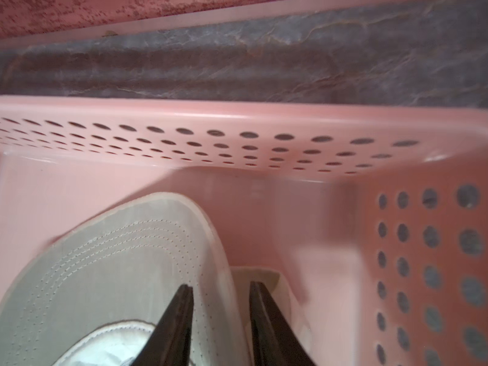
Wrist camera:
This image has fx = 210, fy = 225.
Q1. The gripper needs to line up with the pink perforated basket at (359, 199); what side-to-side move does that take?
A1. Right: 0.09 m.

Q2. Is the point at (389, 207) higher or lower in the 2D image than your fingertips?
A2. Higher.

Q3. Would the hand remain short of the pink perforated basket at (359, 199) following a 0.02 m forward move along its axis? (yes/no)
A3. Yes.

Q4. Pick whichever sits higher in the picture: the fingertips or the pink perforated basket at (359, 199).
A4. The pink perforated basket at (359, 199).

